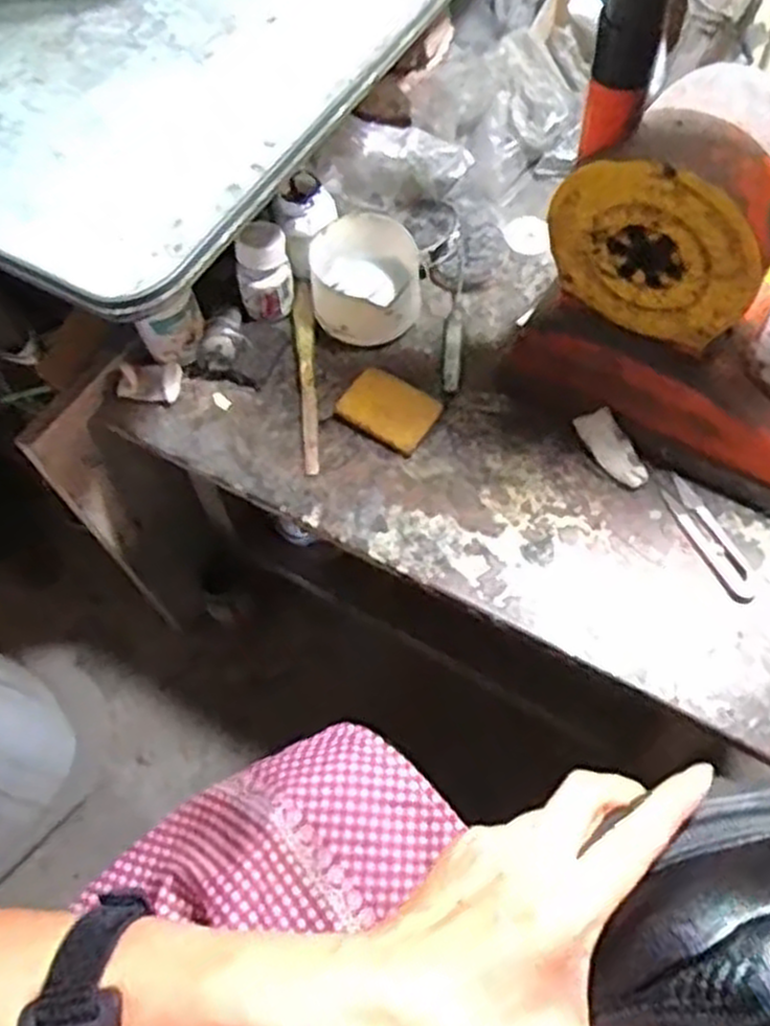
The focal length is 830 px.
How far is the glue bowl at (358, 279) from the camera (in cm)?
67.2
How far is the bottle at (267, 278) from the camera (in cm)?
66.6
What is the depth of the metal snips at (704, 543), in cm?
57.4
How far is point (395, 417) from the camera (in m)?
0.628
